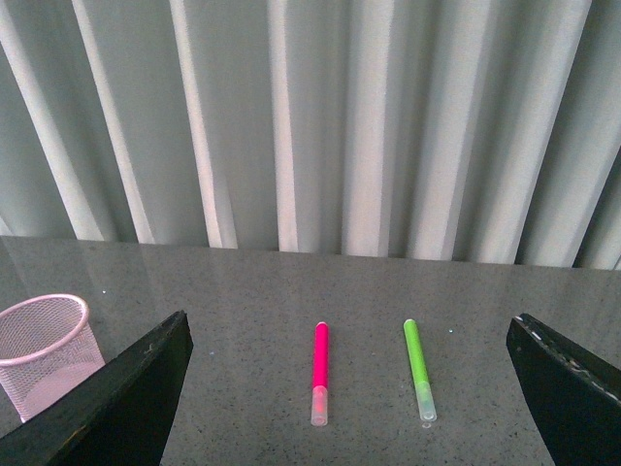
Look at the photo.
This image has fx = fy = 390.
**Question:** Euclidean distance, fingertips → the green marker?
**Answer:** 0.365 metres

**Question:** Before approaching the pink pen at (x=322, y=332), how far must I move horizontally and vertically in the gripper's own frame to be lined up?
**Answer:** 0.005 metres right and 0.264 metres down

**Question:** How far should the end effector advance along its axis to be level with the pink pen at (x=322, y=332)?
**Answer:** 0.273 metres

